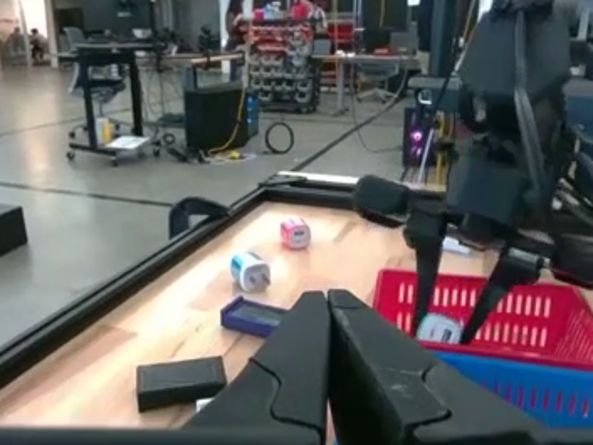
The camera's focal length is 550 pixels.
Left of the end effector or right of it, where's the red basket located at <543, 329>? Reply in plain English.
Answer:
To reach the red basket located at <543, 329>, the hand has to go right.
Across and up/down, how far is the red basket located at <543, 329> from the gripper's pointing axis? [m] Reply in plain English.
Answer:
To center the red basket located at <543, 329> on the tool axis, the gripper moves 0.200 m right and 0.175 m down.
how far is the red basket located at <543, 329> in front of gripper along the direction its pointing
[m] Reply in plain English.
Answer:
The red basket located at <543, 329> lies ahead of the gripper tips, along the gripper axis, by 0.277 m.
